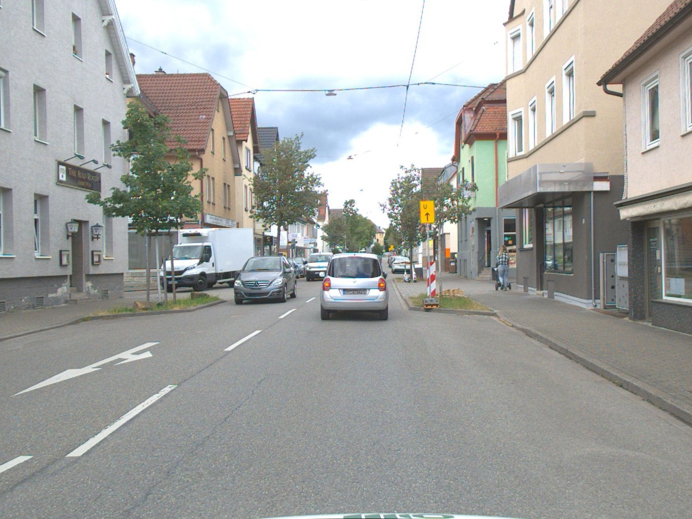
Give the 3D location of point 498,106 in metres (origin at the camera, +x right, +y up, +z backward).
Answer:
(8.82, 8.42, -40.12)

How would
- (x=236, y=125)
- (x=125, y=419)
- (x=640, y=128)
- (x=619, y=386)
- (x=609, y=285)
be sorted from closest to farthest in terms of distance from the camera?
1. (x=125, y=419)
2. (x=619, y=386)
3. (x=640, y=128)
4. (x=609, y=285)
5. (x=236, y=125)

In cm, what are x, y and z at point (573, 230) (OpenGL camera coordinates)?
(637, 77, -1937)

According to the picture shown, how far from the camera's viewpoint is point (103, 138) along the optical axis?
87.1 ft

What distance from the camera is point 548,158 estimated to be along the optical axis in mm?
22344

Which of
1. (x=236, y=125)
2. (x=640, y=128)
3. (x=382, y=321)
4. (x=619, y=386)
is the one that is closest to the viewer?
(x=619, y=386)

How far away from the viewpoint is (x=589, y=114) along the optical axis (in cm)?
1812

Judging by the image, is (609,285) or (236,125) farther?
(236,125)

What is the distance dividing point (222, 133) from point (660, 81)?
117 feet

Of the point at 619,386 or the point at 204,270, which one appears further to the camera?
the point at 204,270

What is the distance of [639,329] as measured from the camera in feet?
42.7

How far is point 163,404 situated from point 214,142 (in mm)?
38247

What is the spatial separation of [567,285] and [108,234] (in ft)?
56.1

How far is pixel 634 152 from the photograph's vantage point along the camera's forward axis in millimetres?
14766

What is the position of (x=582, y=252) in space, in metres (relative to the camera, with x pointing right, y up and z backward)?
(6.38, 0.18, -18.67)

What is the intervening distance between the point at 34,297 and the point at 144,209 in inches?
160

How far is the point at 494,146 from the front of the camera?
39664 millimetres

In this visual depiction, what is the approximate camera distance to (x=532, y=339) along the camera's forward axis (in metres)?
13.0

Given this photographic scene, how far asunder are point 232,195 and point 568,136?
105 ft

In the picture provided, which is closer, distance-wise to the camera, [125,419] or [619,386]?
[125,419]

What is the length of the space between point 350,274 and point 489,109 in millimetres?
26693

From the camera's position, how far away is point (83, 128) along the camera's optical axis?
2464 centimetres

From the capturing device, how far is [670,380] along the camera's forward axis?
26.3 feet
